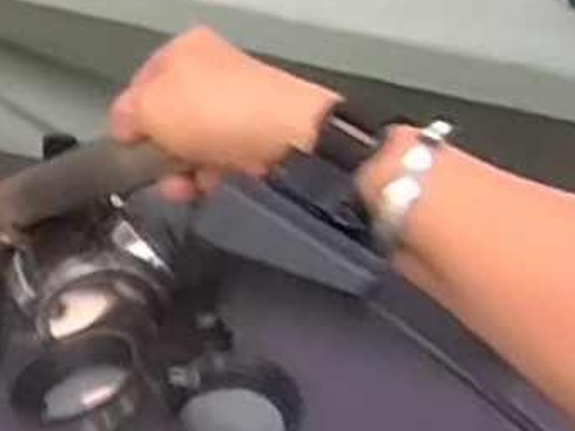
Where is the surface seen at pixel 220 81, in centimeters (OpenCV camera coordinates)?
(-2.7, -5.4, 44.2)

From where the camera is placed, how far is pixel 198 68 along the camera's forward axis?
0.45 metres

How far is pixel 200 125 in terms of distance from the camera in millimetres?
437

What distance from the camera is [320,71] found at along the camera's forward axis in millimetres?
608

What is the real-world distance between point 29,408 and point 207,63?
21.9cm

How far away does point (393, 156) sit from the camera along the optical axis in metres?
0.41

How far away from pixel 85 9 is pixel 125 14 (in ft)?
0.09

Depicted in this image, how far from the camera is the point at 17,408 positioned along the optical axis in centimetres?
55.8

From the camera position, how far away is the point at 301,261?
15.34 inches

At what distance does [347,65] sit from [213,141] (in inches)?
7.30

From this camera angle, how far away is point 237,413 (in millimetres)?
568

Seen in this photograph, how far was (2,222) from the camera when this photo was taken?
24.14 inches

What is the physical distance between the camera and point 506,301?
0.38 m

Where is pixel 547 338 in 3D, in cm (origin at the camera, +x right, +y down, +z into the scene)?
(8.8, 4.2, 37.3)

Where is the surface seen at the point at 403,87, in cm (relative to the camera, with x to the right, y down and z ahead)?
(6.3, -6.9, 59.5)

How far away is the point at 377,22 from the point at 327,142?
0.879 ft
